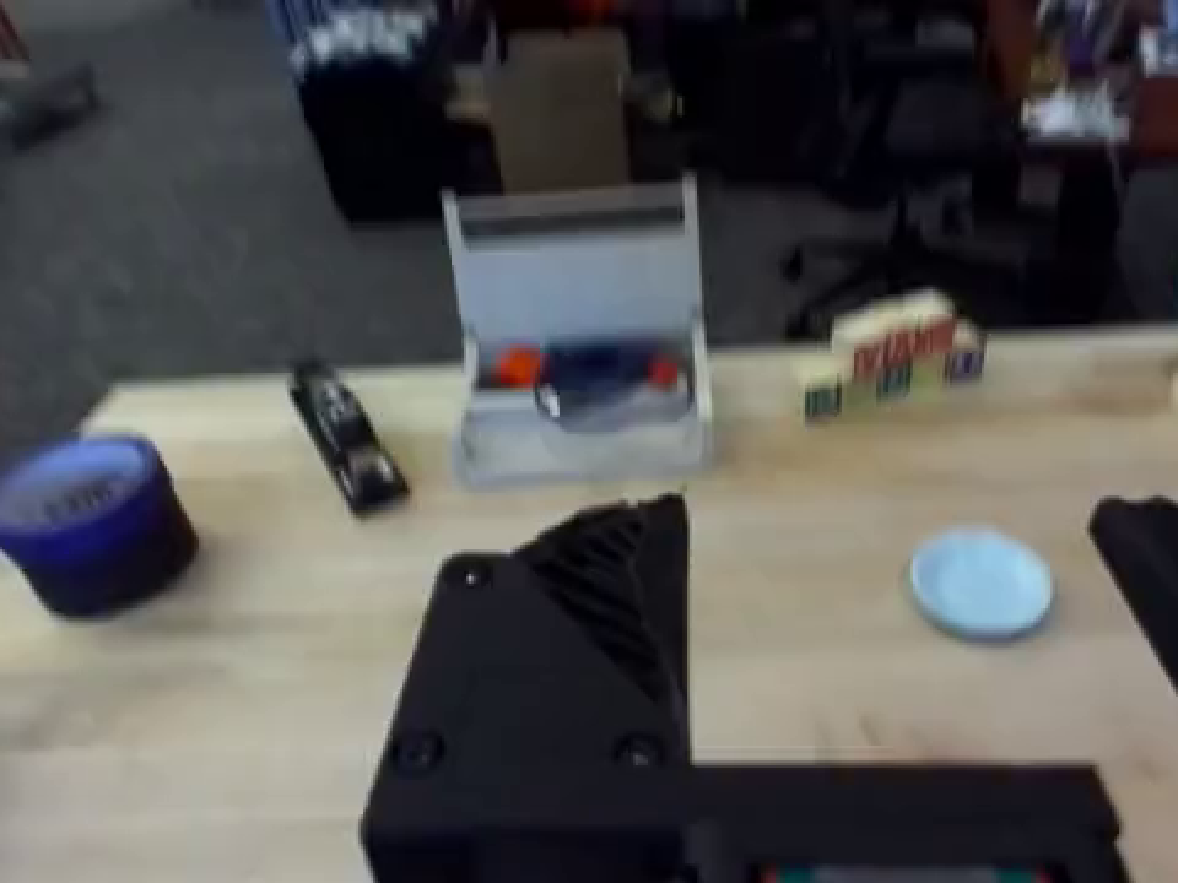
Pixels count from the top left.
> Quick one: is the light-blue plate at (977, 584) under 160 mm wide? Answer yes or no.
Yes.
